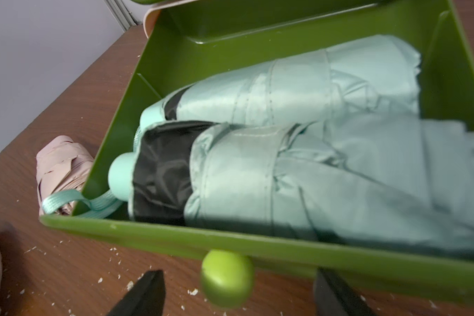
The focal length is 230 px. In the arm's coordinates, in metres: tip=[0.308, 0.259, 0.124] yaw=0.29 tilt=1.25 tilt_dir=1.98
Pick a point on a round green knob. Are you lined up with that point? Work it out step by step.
Round green knob: pixel (227, 270)
Spot straight below the gripper: (226, 285)
Error right in the picture ≈ 0.000 m
Error up in the picture ≈ 0.005 m
Picture right, in the arm's axes = (cos(yaw), sin(yaw)) = (cos(0.29), sin(0.29)) = (0.958, 0.286)
Picture up, in the arm's axes = (-sin(yaw), cos(yaw)) = (-0.286, 0.958)
Move = error right × picture right + error up × picture up = 0.000 × (0.958, 0.286) + 0.005 × (-0.286, 0.958) = (-0.001, 0.005) m
Target = tip + move = (0.308, 0.259) + (-0.001, 0.005) = (0.307, 0.264) m
Length of the move = √((-0.001)² + 0.005²) = 0.005 m
Lined up (within 0.02 m)? 0.005 < 0.02, so yes
